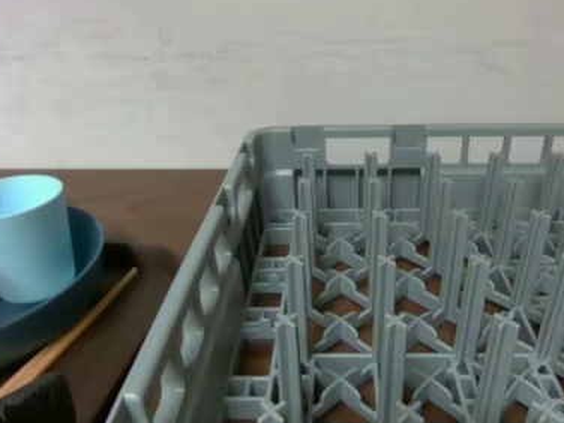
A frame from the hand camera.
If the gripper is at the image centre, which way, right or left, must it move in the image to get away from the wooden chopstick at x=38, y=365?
right
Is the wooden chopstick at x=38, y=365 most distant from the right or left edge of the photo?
right
